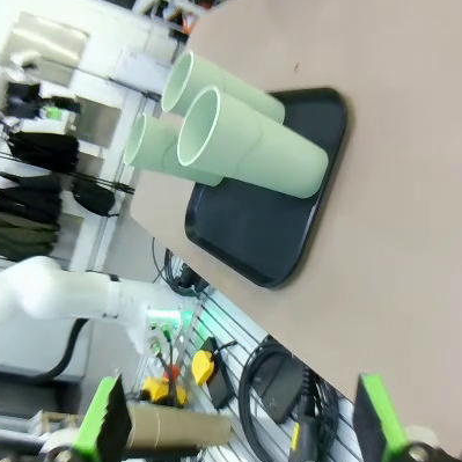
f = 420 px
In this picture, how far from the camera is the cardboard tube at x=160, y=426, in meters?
0.690 m
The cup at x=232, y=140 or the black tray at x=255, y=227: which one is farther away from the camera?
the black tray
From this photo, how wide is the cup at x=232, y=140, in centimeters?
7.3 cm
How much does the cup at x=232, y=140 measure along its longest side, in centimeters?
16.9 cm
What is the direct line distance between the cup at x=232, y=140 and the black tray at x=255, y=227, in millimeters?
194 mm
